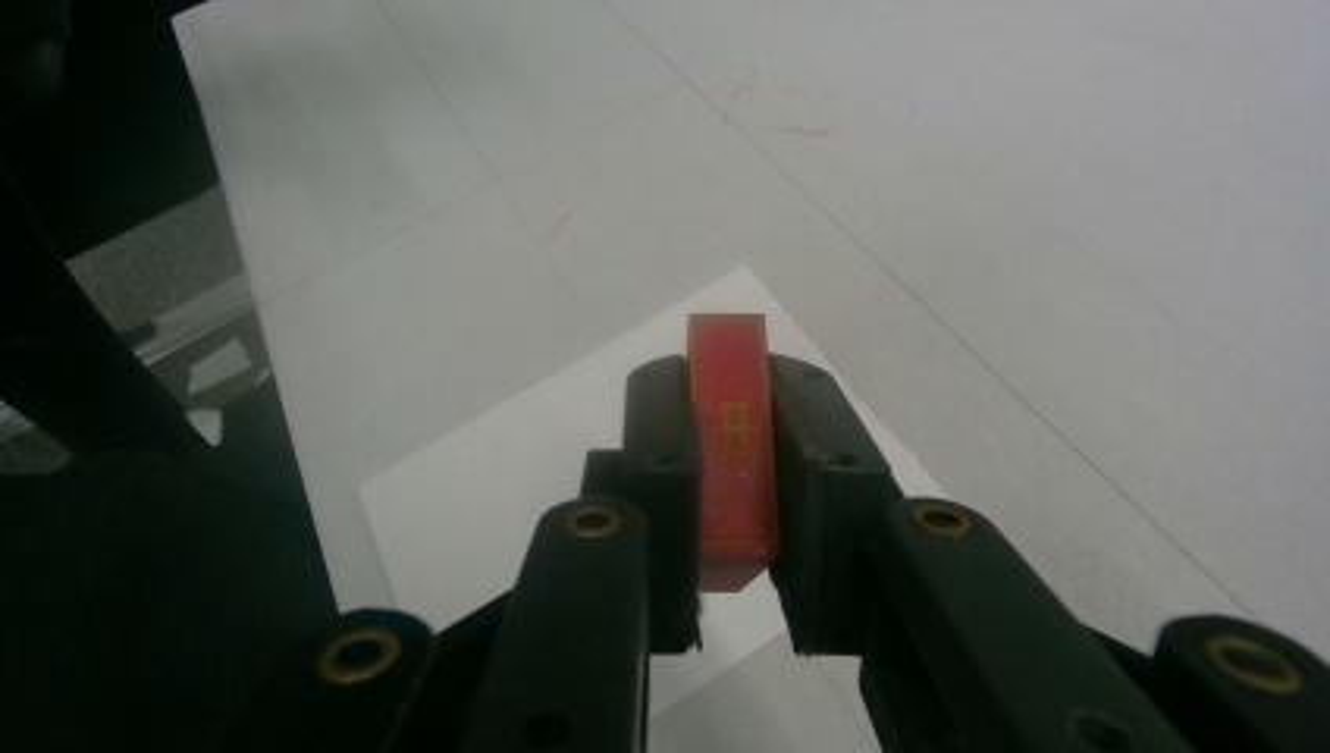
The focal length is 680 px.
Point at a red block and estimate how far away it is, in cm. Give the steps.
Position in the image: (726, 337)
Edges: (726, 316), (741, 589)
Apparent span = sqrt((741 - 726)^2 + (589 - 316)^2) = 273 px
True span ≈ 4.0 cm
Distance = focal length * true span / apparent span = 680 * 4.0 / 273 = 10.0 cm
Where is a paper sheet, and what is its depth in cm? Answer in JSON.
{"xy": [459, 500], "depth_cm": 20.8}
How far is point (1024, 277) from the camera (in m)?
0.215
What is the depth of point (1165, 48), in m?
0.257
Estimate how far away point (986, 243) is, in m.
0.224
